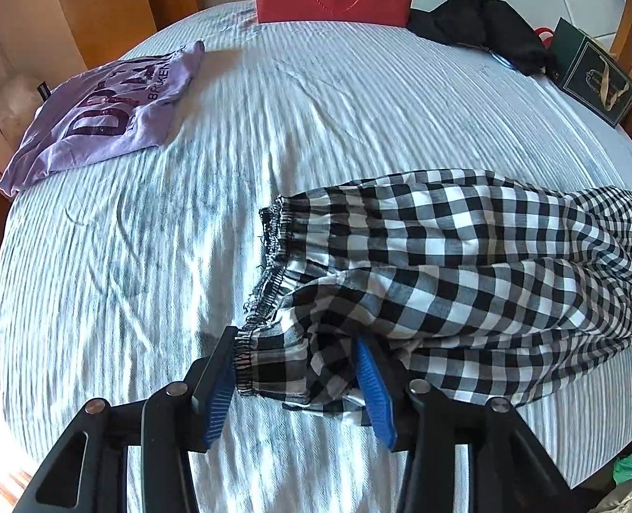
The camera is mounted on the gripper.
I'm trying to figure out if the spot at pixel (330, 308) or the spot at pixel (287, 148) is closer to the camera. Which?
spot at pixel (330, 308)
Which of these two is further from the camera: the spot at pixel (107, 466), the spot at pixel (180, 75)?
spot at pixel (180, 75)
how far the spot at pixel (378, 348) from the spot at pixel (287, 148)
Measure in inches. No need to be exact.
7
Is it more than 3.3 inches from the camera to the spot at pixel (531, 277)?
Yes
